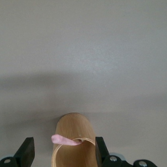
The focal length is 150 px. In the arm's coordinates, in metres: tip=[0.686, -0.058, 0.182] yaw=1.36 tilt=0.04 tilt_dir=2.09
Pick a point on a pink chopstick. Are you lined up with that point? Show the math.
Pink chopstick: pixel (62, 140)
Spot straight below the gripper: (66, 106)
Offset right in the picture ~ -0.006 m
Offset up in the picture ~ -0.028 m
Picture right, in the arm's axes = (cos(yaw), sin(yaw)) = (cos(1.36), sin(1.36)) = (0.209, 0.978)
Picture up, in the arm's axes = (-sin(yaw), cos(yaw)) = (-0.978, 0.209)
Move = offset right * picture right + offset up * picture up = -0.006 * (0.209, 0.978) + (-0.028) * (-0.978, 0.209) = (0.026, -0.012) m
New position = tip + move = (0.686, -0.058) + (0.026, -0.012) = (0.712, -0.070) m
Length of the move = sqrt(0.026**2 + (-0.012)**2) = 0.029 m
Lined up (within 0.02 m)? 0.029 >= 0.02, so no
